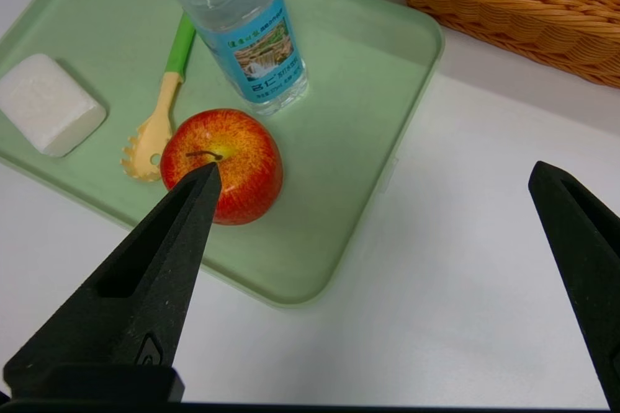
the white soap bar seen at x=47, y=105 measured width:
58 mm
estimated depth of the apple seen at x=221, y=136:
259 mm
the white soap bar seen at x=47, y=105 tip-to-tip length:
86 mm
which farther the green tray seen at x=100, y=18 vs the white soap bar seen at x=47, y=105:
the green tray
